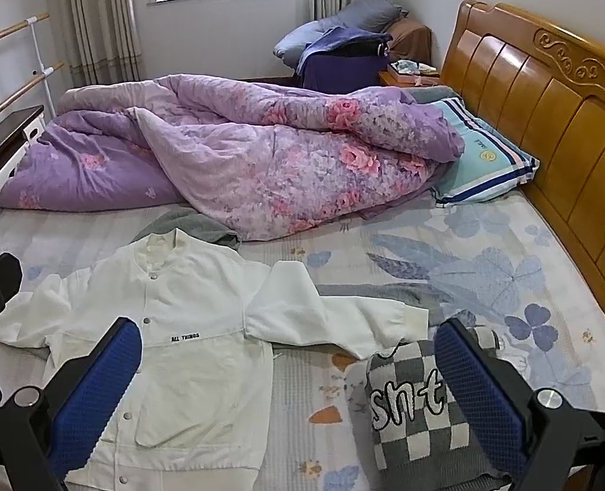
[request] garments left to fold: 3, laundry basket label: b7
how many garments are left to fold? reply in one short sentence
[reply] there are 3 garments left to fold.
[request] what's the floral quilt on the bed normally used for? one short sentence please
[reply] it's used to keep someone warm while they sleep.
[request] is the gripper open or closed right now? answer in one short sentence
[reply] the gripper is open.
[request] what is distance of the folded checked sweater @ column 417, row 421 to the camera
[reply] 54.2 cm
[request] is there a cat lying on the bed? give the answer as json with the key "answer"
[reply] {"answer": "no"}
